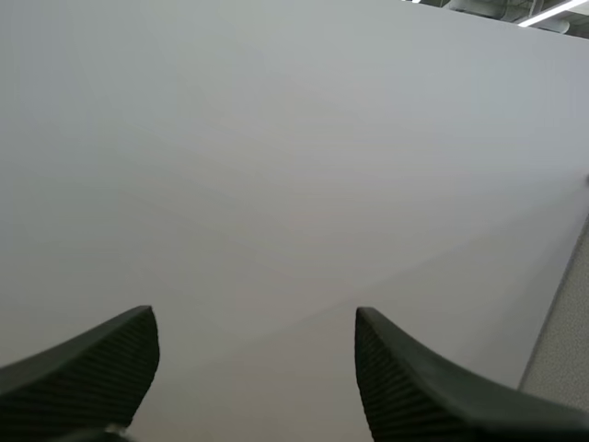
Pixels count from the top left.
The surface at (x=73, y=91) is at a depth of 16.1 in.
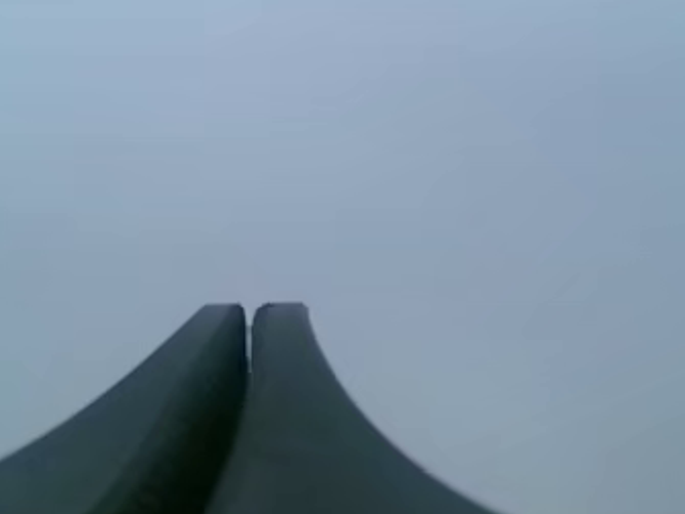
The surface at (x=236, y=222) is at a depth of 12.4 in.
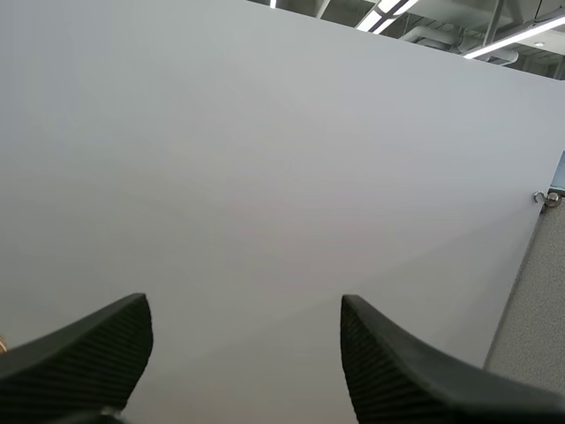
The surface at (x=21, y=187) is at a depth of 16.9 in.
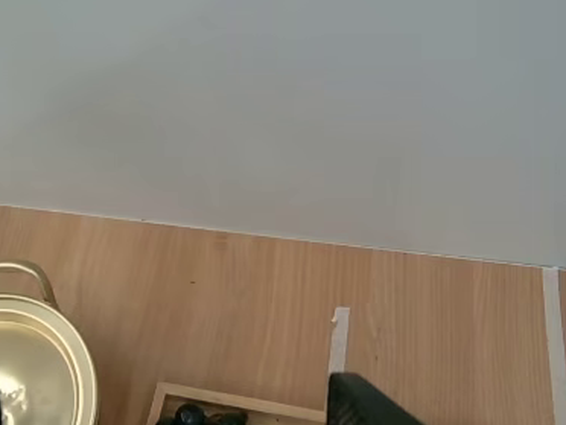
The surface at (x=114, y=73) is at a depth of 14.7 in.
